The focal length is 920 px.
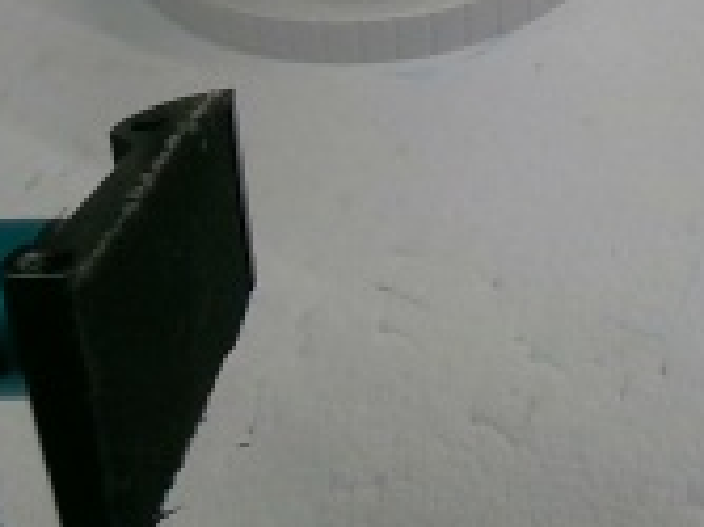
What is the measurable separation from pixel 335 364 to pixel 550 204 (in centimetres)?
6.5

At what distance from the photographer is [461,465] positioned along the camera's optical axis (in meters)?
0.184

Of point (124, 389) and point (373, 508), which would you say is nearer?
point (124, 389)

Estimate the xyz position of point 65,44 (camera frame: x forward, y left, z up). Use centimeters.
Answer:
(27.5, 8.2, 6.4)

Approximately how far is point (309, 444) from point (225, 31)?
0.129m

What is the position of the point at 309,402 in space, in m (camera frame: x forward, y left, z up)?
(0.197, 0.008, -0.029)

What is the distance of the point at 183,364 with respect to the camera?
9.5 cm

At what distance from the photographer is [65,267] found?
0.077m

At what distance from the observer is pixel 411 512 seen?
0.590 feet

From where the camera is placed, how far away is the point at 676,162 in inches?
8.72

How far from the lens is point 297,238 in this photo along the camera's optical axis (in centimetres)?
22.3

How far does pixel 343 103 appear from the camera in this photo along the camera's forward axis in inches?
9.78

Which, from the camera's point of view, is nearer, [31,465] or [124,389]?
[124,389]

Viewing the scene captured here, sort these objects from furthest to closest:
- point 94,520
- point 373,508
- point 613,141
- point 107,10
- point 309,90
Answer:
point 107,10 > point 309,90 > point 613,141 > point 373,508 > point 94,520

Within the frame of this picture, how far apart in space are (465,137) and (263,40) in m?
0.067

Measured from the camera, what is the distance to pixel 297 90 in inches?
9.98

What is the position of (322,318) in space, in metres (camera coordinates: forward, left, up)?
(0.209, 0.006, -0.012)

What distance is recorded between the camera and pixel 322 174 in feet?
0.766

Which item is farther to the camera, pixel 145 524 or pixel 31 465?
pixel 31 465

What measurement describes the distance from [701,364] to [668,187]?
0.162ft

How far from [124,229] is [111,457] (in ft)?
0.063

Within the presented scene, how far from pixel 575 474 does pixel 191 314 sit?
108 millimetres

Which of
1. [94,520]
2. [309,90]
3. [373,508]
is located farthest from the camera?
[309,90]
